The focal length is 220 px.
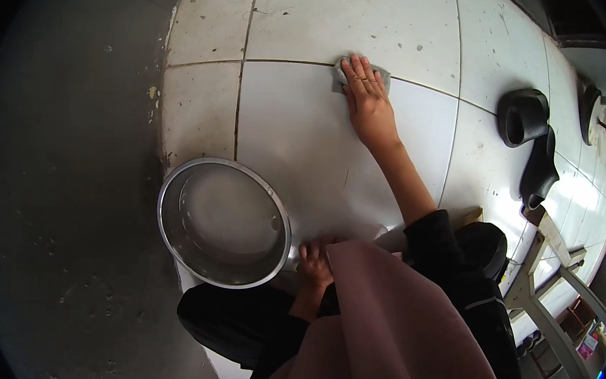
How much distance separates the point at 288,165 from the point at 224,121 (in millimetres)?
136

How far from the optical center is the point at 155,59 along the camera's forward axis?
0.930 ft

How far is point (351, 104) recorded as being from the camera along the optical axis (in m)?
0.322

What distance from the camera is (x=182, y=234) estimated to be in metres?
0.358

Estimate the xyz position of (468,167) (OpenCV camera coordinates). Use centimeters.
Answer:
(34.0, -4.9, 36.5)

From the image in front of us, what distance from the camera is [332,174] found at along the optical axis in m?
0.376

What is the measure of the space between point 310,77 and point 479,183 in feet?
1.334

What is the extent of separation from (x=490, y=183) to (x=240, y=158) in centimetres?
53.1

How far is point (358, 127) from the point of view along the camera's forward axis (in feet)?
1.048

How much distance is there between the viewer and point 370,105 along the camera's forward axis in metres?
0.293

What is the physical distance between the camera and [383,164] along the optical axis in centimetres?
31.4

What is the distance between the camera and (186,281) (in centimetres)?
47.4

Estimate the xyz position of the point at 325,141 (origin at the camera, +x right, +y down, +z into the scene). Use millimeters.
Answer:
(36, -78, 360)

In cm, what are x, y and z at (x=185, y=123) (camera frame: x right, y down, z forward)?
(-21.3, -12.0, 35.2)

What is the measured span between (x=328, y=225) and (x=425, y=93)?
0.993 ft

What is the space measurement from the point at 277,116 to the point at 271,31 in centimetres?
15.4

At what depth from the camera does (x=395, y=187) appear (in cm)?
31.1

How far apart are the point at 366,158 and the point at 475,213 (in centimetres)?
29.2
